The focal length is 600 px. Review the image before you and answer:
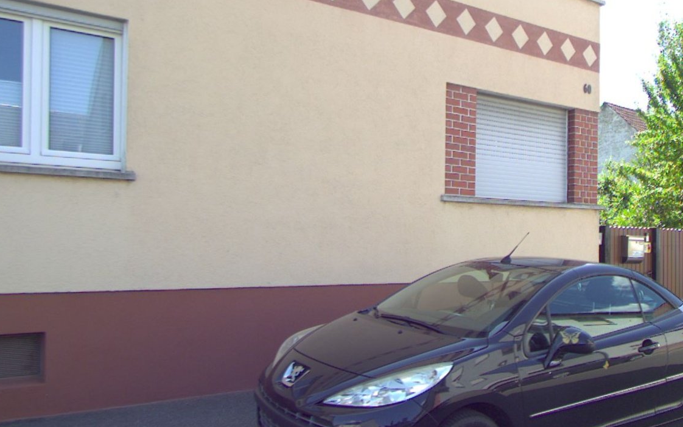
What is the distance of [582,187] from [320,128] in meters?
4.13

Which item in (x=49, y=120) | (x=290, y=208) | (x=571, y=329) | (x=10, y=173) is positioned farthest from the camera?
(x=290, y=208)

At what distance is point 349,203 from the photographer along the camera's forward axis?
6374 millimetres

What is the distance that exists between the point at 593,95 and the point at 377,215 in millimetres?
4023

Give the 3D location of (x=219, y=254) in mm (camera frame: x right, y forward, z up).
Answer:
(-1127, 5639, -369)

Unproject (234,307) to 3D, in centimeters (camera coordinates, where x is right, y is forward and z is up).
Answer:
(-101, 572, -86)

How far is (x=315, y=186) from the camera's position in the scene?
20.2 feet

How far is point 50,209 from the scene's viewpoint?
4.98 meters

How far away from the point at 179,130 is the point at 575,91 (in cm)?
552

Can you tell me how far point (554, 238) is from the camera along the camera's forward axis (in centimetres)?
791

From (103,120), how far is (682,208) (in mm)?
11747

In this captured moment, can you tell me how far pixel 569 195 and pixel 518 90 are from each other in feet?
5.26

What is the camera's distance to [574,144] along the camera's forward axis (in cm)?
819

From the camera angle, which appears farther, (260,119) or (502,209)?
(502,209)

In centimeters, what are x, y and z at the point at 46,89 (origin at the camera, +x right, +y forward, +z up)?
(-245, 518, 99)

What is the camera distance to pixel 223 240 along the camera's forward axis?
5649 millimetres

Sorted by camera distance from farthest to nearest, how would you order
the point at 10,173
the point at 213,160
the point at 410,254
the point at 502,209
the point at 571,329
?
the point at 502,209
the point at 410,254
the point at 213,160
the point at 10,173
the point at 571,329

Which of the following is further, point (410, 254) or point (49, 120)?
point (410, 254)

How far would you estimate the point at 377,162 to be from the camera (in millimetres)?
6558

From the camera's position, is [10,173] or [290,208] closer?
[10,173]

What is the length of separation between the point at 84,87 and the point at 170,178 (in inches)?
39.5

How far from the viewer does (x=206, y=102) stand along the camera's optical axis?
18.5 ft

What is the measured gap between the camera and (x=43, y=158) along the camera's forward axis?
16.7 feet
